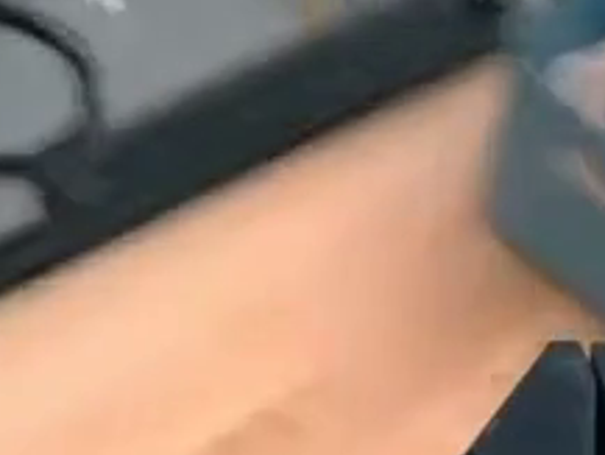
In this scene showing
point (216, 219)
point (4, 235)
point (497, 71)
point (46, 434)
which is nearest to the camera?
point (46, 434)

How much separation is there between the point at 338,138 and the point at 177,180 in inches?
4.25

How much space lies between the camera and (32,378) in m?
0.421

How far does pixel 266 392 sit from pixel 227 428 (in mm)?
25

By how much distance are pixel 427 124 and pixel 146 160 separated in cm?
17.6

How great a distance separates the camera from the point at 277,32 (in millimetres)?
1972

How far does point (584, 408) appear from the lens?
0.268ft

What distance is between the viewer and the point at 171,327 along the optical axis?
44.7 cm

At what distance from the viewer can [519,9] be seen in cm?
64.6

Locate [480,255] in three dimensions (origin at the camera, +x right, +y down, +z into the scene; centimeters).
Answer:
(10.2, 1.6, 50.6)

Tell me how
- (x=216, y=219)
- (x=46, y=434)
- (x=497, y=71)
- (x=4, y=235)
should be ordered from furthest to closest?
(x=497, y=71)
(x=216, y=219)
(x=4, y=235)
(x=46, y=434)

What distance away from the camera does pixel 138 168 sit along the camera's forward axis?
489mm

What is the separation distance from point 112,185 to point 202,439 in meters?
0.139

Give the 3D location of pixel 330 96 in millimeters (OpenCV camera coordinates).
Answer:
(19, -79, 550)

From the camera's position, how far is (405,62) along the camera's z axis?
58.4cm

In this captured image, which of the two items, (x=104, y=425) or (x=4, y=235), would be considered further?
(x=4, y=235)

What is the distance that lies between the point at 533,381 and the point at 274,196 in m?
0.420

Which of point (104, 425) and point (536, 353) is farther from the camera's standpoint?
point (536, 353)

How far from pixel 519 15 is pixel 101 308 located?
14.55 inches

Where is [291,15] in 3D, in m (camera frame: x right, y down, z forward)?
(-0.017, -0.466, 2.026)

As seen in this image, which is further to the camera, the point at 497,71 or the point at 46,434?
the point at 497,71

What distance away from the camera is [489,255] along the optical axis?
1.664ft

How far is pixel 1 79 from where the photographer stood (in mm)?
1700
